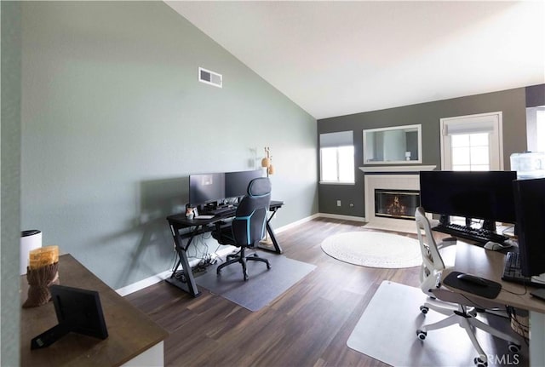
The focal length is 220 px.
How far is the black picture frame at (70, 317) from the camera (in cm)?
77.7
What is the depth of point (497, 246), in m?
1.59
